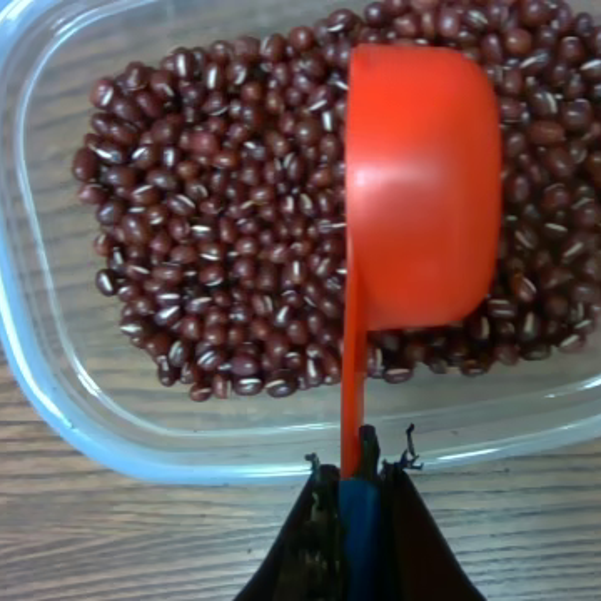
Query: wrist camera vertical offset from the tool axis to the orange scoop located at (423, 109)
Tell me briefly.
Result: It's 2.4 inches up.
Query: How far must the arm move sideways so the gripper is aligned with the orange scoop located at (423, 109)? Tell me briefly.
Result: That's 0.3 inches to the right.
